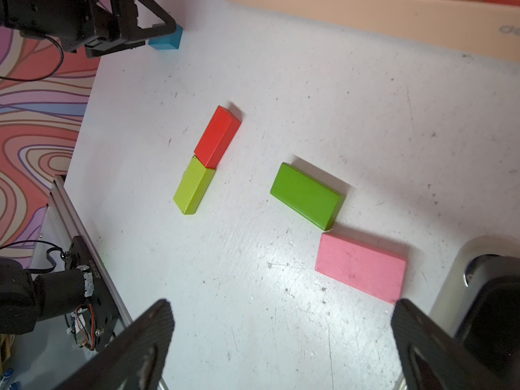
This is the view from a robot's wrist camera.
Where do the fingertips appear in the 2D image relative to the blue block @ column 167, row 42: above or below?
below
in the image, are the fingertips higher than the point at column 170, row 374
yes
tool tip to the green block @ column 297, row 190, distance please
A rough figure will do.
11 centimeters
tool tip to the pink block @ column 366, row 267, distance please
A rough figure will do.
9 centimeters
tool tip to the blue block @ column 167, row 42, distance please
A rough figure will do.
36 centimeters
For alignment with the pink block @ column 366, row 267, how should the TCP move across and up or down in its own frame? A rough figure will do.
right by 6 centimeters, down by 4 centimeters
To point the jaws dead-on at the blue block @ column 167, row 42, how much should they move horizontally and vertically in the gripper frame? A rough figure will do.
left by 17 centimeters, up by 9 centimeters
